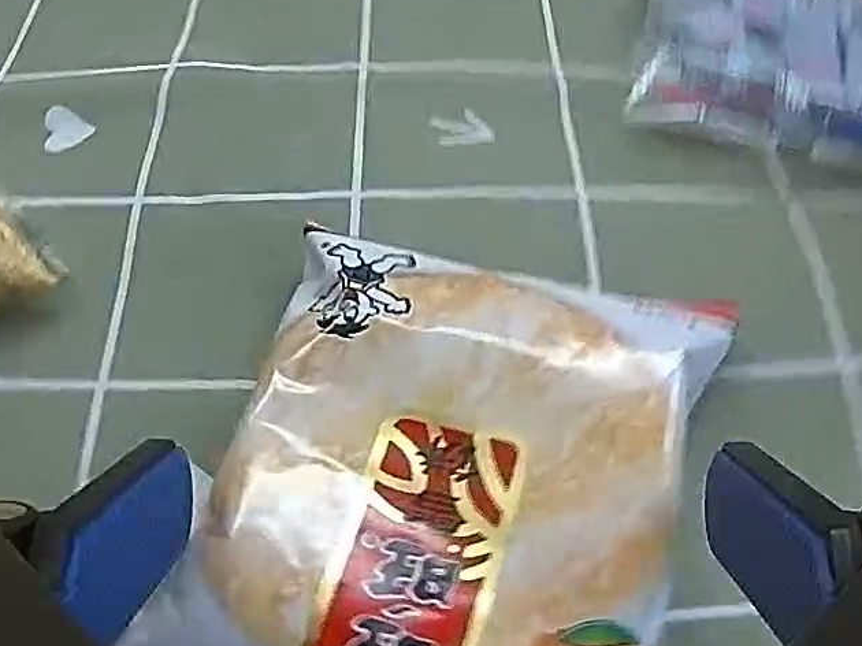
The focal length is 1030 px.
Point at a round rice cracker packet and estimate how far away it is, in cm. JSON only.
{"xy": [435, 518], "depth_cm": 15.7}
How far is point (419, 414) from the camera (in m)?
0.168
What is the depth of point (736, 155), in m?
0.244
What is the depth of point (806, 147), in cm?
24.5
